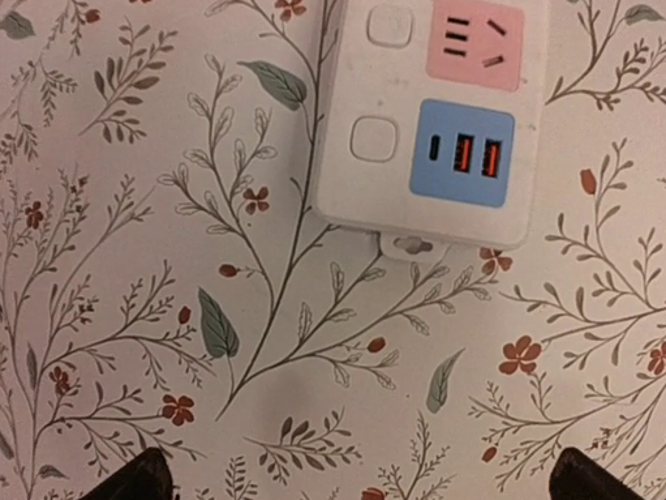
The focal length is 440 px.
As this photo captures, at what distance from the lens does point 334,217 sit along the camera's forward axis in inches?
5.99

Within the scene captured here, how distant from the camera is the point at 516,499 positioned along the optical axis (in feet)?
0.612

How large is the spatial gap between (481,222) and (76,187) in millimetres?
187

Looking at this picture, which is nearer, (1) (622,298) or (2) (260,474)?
(1) (622,298)

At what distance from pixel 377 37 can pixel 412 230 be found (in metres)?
0.069

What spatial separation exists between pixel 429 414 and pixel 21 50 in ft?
0.947

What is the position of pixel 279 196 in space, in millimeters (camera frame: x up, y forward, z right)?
(22, 185, -22)

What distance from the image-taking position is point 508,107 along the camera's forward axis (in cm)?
14.2

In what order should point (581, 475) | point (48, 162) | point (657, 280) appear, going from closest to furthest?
point (581, 475) < point (657, 280) < point (48, 162)

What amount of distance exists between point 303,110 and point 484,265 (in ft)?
0.327

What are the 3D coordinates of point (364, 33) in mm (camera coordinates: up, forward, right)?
(76, 144, 10)

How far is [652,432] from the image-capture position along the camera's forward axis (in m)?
0.175

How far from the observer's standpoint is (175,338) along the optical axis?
197mm

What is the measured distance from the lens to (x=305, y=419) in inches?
7.63

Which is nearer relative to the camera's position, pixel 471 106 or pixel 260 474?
pixel 471 106

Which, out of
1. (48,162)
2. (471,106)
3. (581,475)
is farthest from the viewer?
(48,162)

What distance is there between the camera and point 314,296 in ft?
0.615

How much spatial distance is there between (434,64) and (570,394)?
0.511ft

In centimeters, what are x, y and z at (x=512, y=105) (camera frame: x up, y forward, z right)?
(5.1, 14.1, 6.2)

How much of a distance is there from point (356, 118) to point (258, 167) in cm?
5.5

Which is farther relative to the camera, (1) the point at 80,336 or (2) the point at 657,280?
(1) the point at 80,336

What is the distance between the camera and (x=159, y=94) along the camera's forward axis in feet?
0.612

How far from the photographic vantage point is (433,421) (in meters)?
0.187
